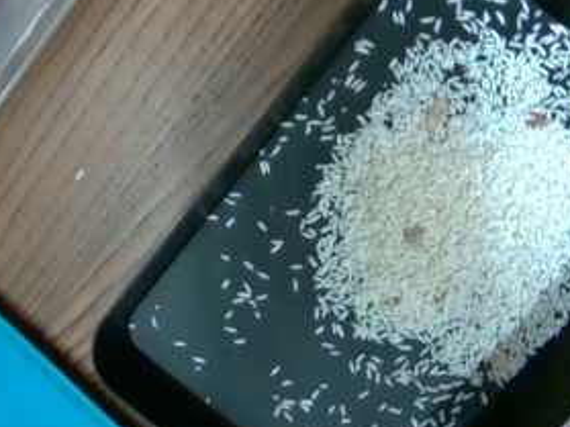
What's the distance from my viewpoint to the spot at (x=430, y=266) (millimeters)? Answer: 343 millimeters.
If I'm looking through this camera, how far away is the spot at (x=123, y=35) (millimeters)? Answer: 326 millimeters.
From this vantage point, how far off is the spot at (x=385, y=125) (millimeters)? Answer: 335 millimeters.
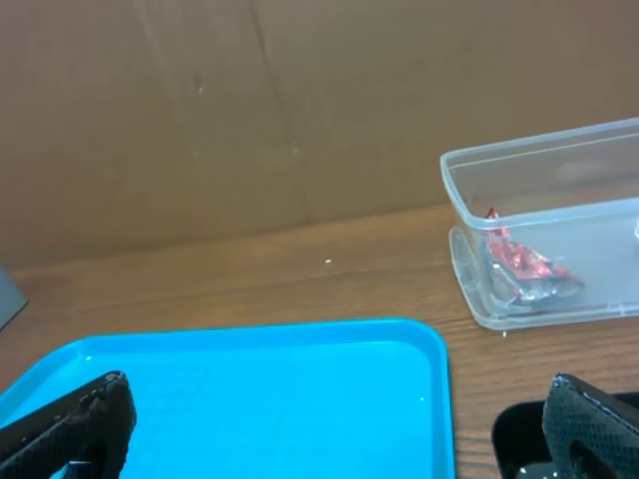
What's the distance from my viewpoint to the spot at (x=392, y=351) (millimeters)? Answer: 370 millimeters.
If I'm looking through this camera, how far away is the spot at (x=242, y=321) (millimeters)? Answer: 470 millimeters.
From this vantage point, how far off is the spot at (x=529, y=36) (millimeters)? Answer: 495 millimeters.
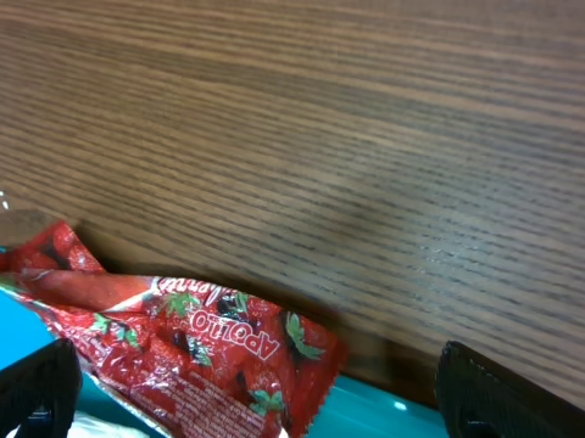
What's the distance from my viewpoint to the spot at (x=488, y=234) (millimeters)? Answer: 148 millimeters.
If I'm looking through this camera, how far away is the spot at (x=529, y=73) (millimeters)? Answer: 153 millimeters.
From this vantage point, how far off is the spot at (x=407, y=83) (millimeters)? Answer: 161 millimeters.
